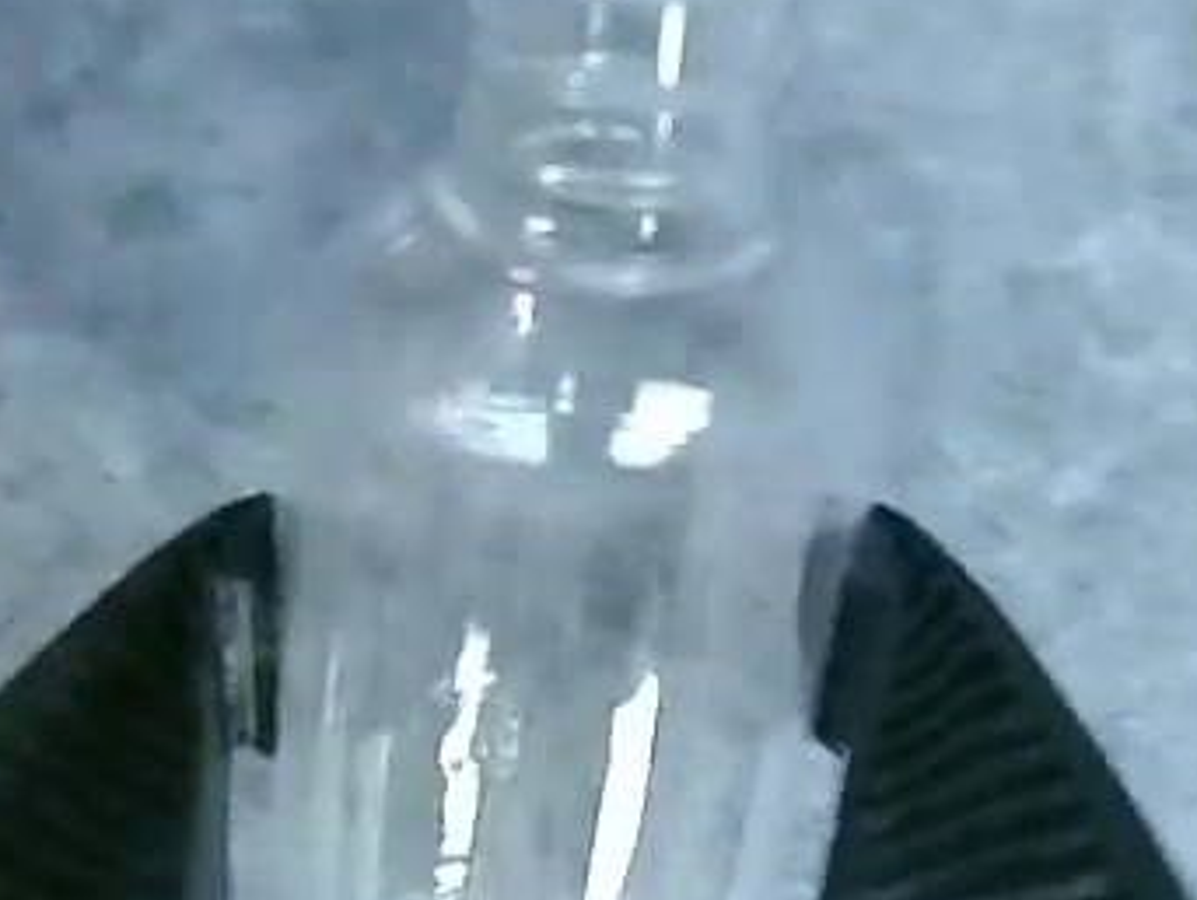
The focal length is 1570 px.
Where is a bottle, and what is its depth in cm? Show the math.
Position in the image: (544, 488)
Endpoints: (280, 496), (803, 541)
Apparent size = √((803 − 280)² + (541 − 496)²) = 525 px
Real size ≈ 4.4 cm
Depth = focal length × real size ÷ apparent size = 1570 × 4.4 ÷ 525 = 13.2 cm
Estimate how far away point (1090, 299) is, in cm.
12.4
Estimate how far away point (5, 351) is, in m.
0.132
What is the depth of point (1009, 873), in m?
0.088
